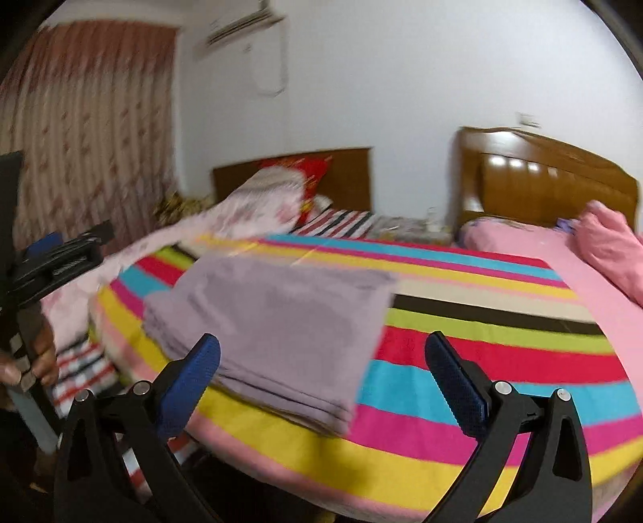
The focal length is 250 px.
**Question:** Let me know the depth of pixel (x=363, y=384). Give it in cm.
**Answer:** 22.1 centimetres

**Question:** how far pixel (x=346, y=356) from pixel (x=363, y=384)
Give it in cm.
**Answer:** 4.4 centimetres

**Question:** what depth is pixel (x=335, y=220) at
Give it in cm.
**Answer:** 153.2 centimetres

